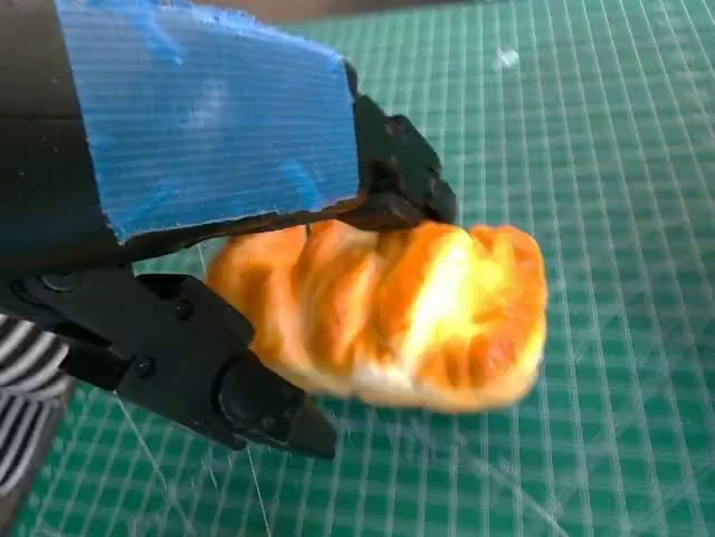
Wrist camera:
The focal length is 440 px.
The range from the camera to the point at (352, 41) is 28 centimeters.
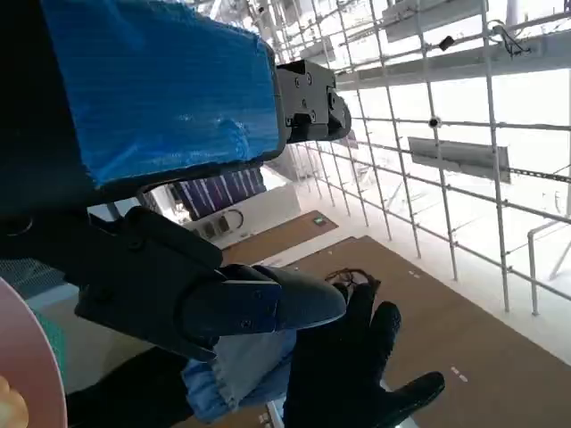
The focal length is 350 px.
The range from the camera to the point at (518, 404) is 165 centimeters.
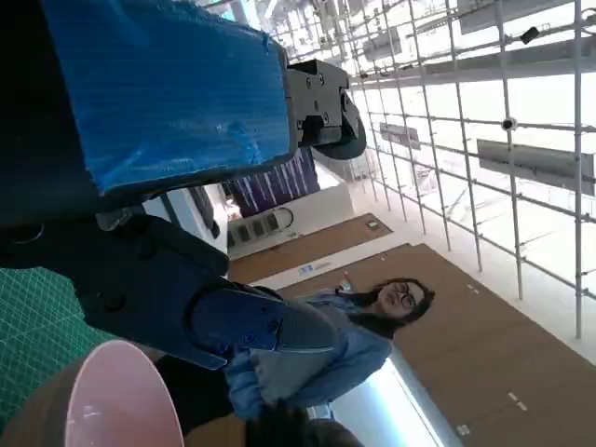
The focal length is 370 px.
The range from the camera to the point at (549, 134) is 241 centimeters.
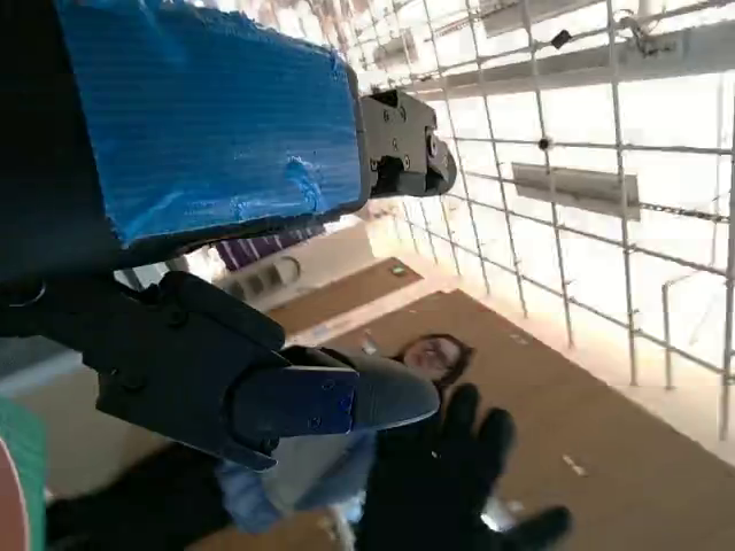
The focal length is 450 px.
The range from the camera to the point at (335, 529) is 201 centimeters.
